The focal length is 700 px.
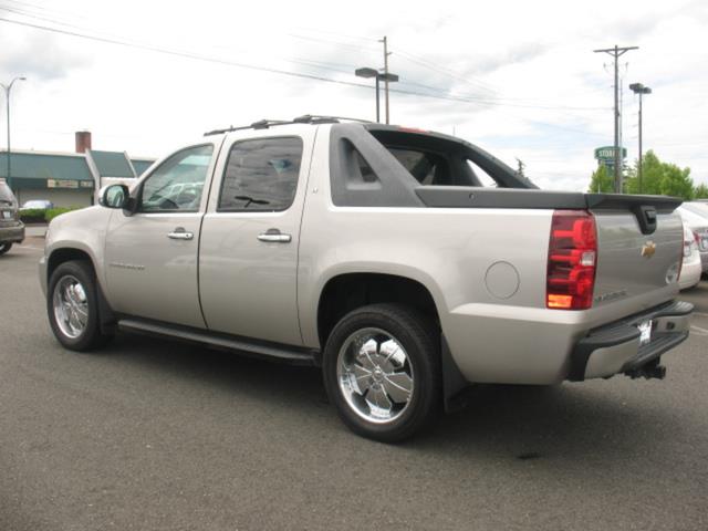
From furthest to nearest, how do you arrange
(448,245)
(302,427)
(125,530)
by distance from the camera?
(302,427)
(448,245)
(125,530)

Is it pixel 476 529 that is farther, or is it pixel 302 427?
pixel 302 427

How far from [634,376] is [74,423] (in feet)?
10.9

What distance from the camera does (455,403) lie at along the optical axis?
3.79 meters

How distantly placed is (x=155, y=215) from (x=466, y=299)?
2689mm

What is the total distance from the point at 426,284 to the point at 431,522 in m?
1.20

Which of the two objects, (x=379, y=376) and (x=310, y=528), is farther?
(x=379, y=376)

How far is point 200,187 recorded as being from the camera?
16.4 ft

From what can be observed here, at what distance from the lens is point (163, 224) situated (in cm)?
510

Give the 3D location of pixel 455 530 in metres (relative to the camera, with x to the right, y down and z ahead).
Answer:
(0.43, 1.12, 2.97)

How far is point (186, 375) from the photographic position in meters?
5.41

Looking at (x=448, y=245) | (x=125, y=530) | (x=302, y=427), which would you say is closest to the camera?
(x=125, y=530)

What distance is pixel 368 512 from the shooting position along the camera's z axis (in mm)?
3127

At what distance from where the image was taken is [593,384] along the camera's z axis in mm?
5258

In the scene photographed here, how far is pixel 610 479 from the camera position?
3512mm

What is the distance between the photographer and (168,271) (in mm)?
5008

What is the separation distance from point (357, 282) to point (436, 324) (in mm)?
607

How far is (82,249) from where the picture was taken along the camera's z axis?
5.78 metres

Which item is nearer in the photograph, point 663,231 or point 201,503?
point 201,503

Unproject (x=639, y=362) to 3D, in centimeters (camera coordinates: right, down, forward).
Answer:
(151, 51, 370)

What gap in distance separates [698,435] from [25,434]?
3.94 meters

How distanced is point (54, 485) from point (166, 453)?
1.97 feet

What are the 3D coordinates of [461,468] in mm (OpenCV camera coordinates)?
(562, 1058, 3650)
